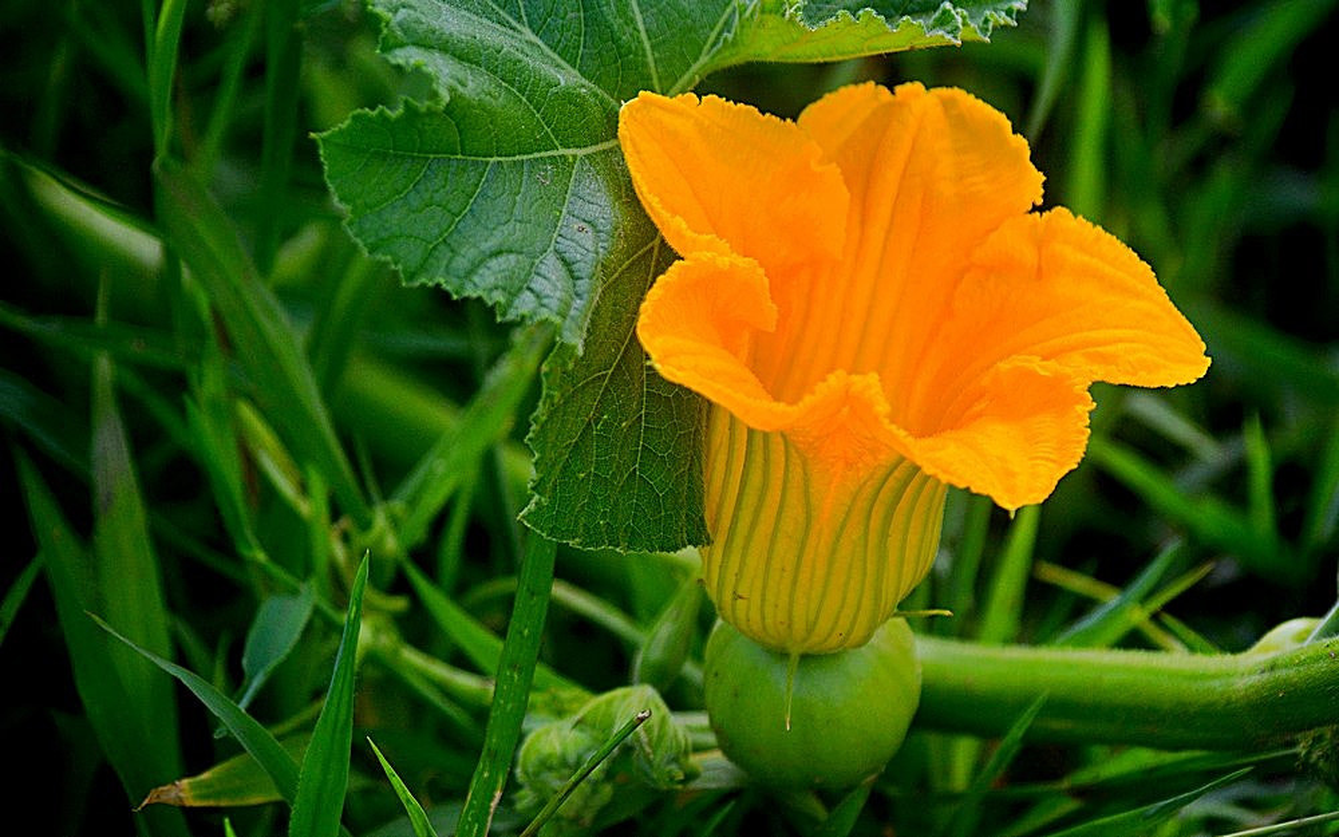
[INFO] 3D dist the spot at <832, 616> to the young squash fruit seen at <812, 707>: 0.8 in.
[INFO] measured distance the spot at <1010, 709> to the spot at <121, 522>: 7.4 in.
[INFO] front-most of the spot at <334, 485>, the spot at <832, 616>: The spot at <832, 616>.
[INFO] depth reading for the young squash fruit seen at <812, 707>: 15.9 in.
[INFO] the spot at <121, 522> z distance from camera: 17.9 in.
[INFO] viewer distance to the spot at <1010, 709>: 17.1 in.
